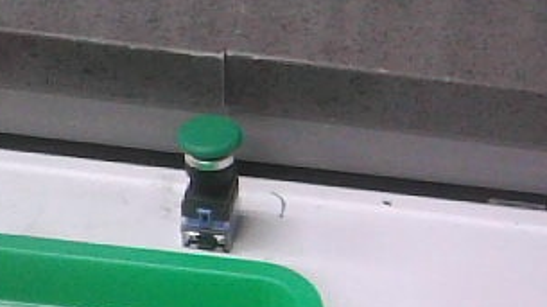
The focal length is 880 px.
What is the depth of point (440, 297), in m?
0.52
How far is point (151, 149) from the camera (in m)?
0.59
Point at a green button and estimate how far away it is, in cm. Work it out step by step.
Position in the image: (208, 137)
Opposite edges: (178, 137), (241, 137)
Apparent size = 241 - 178 = 63 px
Physical size ~ 3.5 cm
Depth = focal length * physical size / apparent size = 880 * 3.5 / 63 = 48.9 cm
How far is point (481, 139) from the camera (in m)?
0.56
